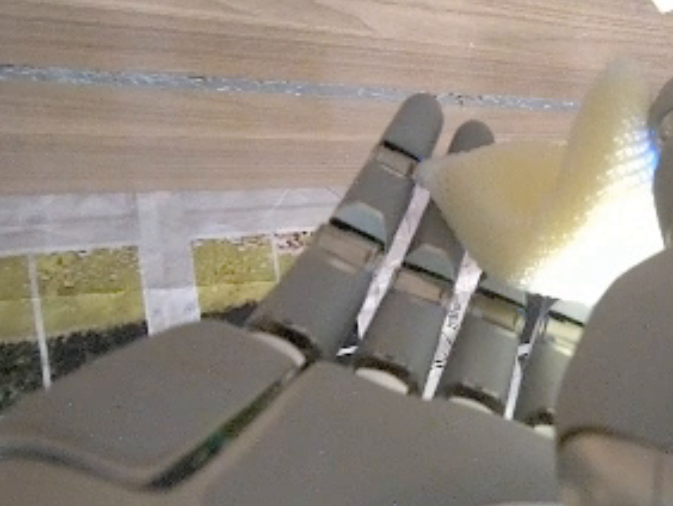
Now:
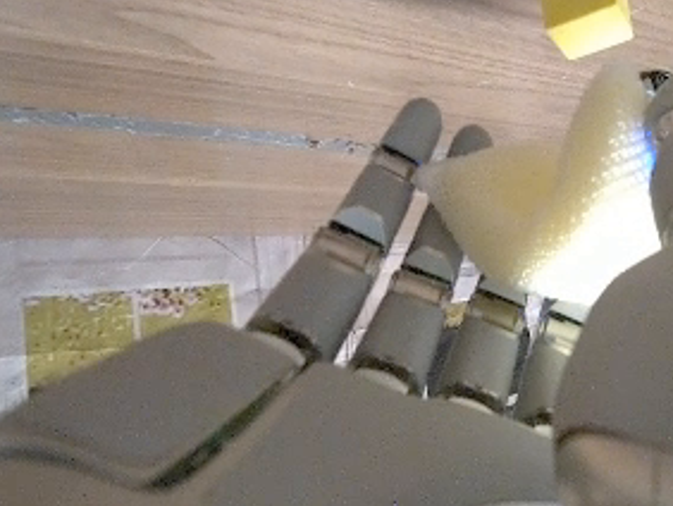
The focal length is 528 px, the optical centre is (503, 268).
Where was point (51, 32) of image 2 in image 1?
[269, 17]
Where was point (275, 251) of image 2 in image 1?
hidden
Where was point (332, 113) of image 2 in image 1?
[454, 70]
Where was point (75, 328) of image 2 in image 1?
[230, 265]
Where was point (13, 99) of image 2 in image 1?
[224, 71]
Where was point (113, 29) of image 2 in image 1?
[311, 12]
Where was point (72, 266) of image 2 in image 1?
[223, 213]
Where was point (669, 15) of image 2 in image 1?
out of view
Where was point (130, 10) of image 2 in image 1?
out of view
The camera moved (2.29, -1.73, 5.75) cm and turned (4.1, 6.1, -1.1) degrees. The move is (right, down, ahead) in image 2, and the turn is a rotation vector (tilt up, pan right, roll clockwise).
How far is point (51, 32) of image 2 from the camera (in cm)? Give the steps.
Same point in image 1: (269, 17)
Lens distortion: small, but non-square pixels can throw off triangulation
Estimated depth ≈ 18.2 cm
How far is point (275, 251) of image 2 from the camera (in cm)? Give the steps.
Same point in image 1: hidden, so can't triangulate
Estimated depth ≈ 51.5 cm
